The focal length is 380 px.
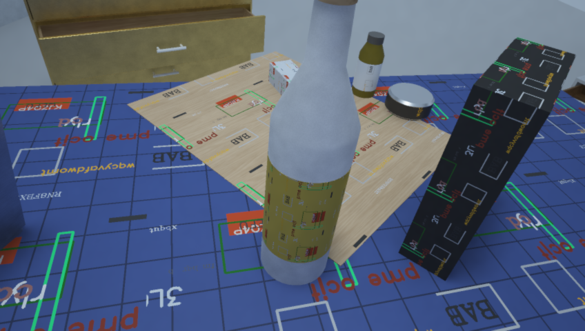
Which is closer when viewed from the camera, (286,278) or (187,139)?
(286,278)

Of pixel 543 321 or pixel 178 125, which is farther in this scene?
pixel 178 125

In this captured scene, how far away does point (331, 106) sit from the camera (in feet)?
0.92

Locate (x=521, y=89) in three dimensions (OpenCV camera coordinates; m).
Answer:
(0.187, -0.062, 0.311)

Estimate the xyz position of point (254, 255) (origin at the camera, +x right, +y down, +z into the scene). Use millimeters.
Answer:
(-44, 103, 433)

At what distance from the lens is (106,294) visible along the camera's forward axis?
0.38 m

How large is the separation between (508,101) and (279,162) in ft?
0.62

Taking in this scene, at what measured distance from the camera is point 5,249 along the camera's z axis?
40.9 cm

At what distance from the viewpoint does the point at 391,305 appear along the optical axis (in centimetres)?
40.2

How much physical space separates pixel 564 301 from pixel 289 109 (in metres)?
0.39

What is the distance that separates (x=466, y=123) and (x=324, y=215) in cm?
14.8

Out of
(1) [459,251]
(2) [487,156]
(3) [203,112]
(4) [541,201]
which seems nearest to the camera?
(2) [487,156]

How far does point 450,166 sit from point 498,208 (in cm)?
23.1

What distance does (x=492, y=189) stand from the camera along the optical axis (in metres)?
0.34

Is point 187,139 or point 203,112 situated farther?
point 203,112

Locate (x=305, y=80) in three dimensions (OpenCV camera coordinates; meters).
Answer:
(0.009, -0.063, 0.279)

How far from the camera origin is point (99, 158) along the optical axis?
0.53 m

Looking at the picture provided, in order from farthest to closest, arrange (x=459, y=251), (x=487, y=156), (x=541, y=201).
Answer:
(x=541, y=201)
(x=459, y=251)
(x=487, y=156)

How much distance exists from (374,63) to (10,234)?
1.948ft

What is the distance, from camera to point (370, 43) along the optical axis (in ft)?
2.23

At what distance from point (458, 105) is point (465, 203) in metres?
0.45

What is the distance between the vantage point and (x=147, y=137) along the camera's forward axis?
580 millimetres

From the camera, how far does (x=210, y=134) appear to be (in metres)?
0.60
